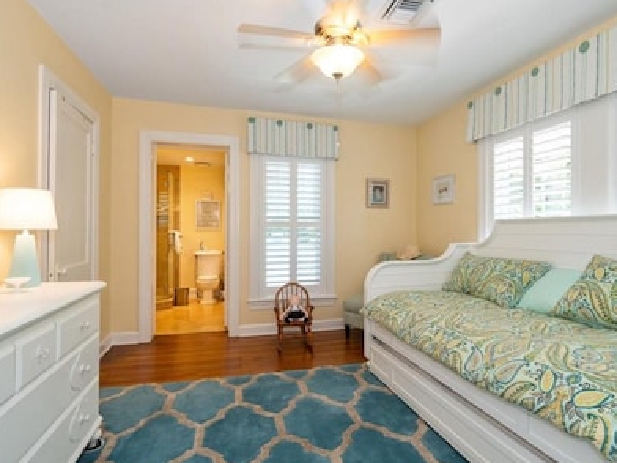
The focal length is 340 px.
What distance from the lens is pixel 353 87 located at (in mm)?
3112

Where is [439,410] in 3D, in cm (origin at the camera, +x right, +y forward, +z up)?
(75, 192, -101)

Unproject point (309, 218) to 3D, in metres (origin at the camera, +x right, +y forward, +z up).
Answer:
(0.03, 4.03, 0.16)

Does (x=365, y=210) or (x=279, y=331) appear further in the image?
(x=365, y=210)

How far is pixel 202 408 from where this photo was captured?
2.27 meters

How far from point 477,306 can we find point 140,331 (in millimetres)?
3232

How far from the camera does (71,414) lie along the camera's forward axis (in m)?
1.62

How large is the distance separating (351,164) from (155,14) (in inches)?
99.8

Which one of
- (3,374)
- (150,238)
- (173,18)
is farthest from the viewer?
(150,238)

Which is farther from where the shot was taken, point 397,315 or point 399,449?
point 397,315

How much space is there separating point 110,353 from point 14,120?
2.24m

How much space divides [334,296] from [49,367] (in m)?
3.01

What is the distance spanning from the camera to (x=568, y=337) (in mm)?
1618

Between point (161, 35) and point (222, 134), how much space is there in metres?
1.41

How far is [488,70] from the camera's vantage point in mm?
2773

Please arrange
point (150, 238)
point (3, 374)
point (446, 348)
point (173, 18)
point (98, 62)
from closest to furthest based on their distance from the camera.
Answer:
point (3, 374), point (446, 348), point (173, 18), point (98, 62), point (150, 238)

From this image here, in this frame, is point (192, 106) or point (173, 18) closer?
point (173, 18)

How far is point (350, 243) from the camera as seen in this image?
13.7 feet

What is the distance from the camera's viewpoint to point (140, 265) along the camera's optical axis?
3.65 metres

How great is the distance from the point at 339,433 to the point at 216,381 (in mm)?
1122

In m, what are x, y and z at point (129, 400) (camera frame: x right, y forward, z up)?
(-1.20, 2.38, -1.14)

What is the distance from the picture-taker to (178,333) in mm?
4009

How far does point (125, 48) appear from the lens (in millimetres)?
2586
